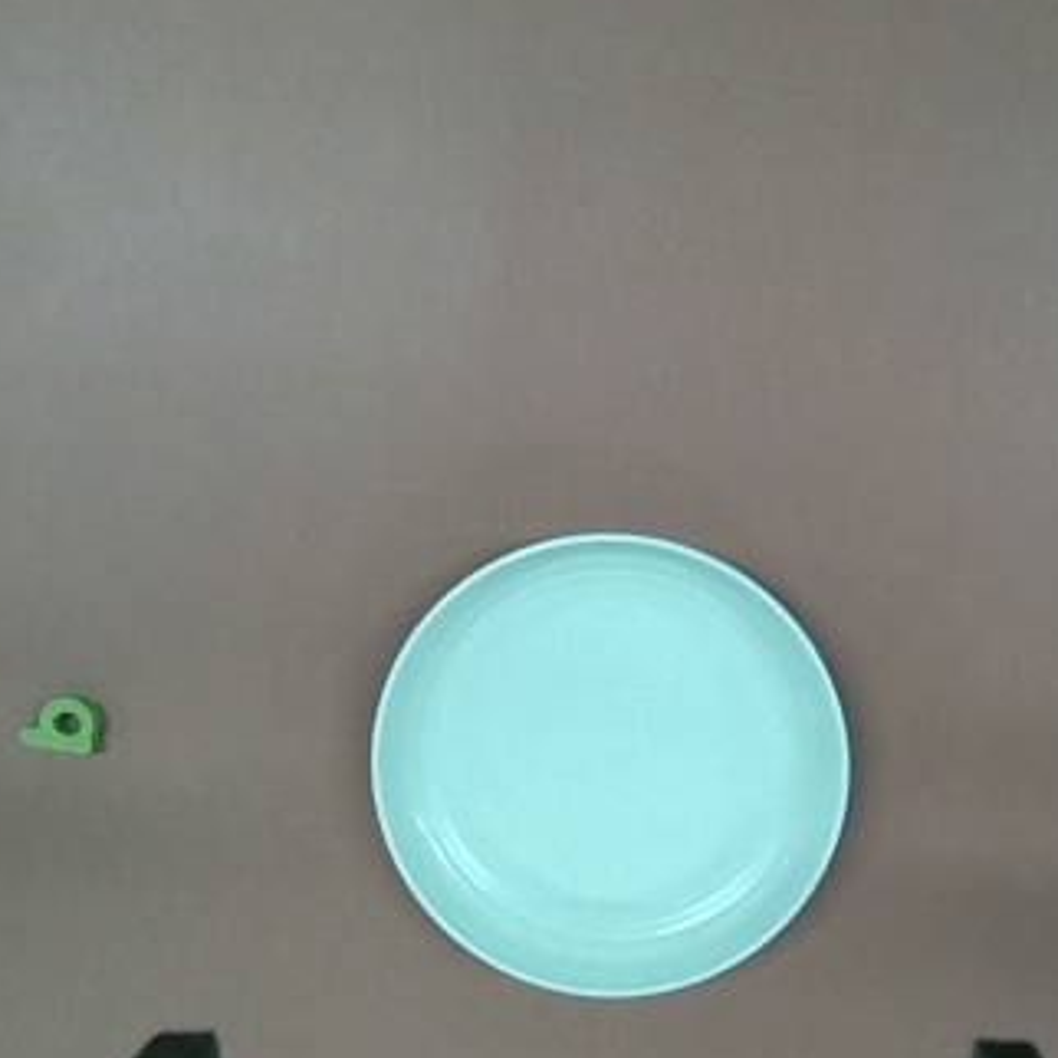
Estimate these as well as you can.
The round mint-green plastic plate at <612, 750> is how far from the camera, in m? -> Around 0.549 m.
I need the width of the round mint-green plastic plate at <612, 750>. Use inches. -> It's about 7.8 in across.
